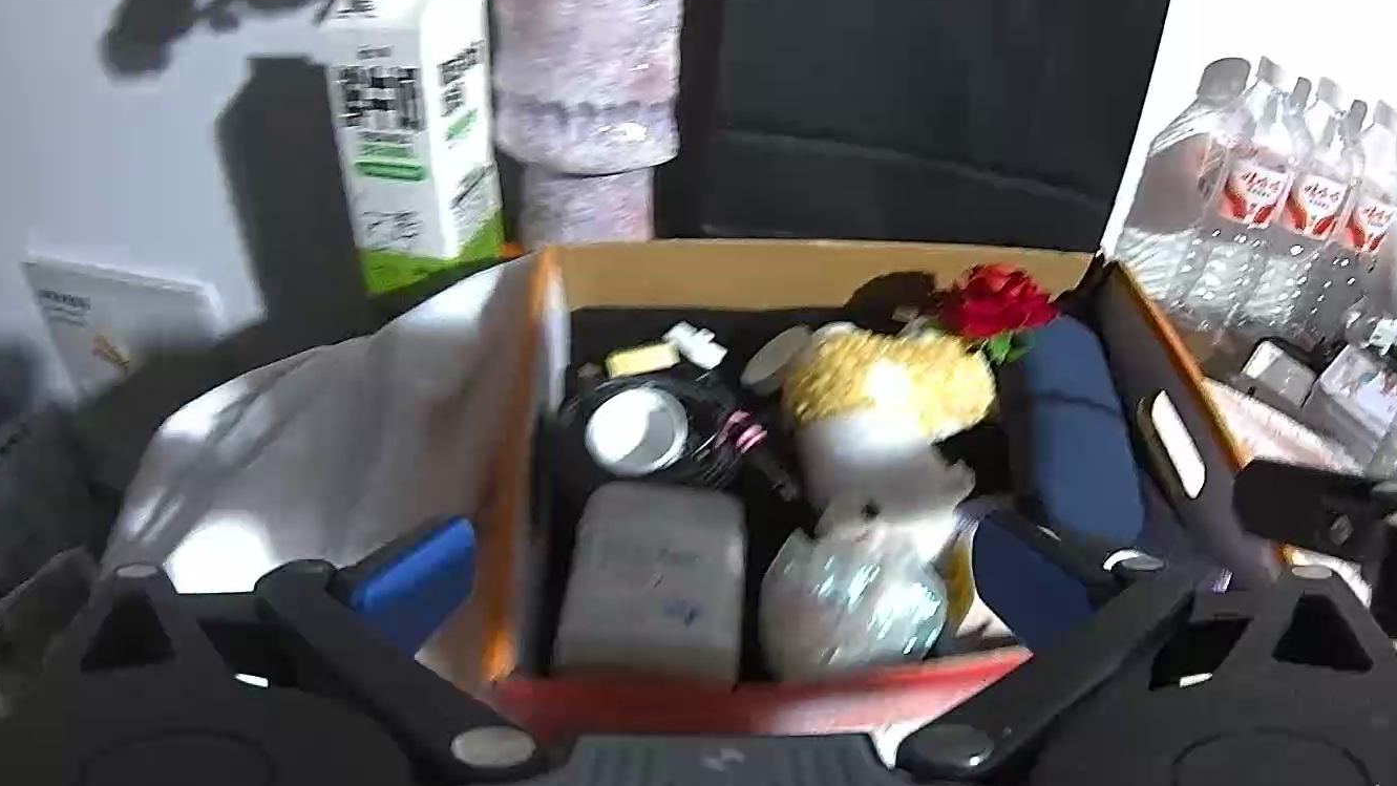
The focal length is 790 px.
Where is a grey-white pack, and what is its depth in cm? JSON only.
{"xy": [656, 585], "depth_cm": 26.7}
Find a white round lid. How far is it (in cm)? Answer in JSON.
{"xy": [637, 429], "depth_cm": 34.2}
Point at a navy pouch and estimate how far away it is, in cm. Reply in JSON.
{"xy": [1081, 432], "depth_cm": 33.8}
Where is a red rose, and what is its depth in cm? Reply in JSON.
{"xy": [997, 301], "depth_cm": 35.5}
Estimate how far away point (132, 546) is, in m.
0.29
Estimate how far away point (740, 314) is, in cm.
41.1
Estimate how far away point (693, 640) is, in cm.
24.8
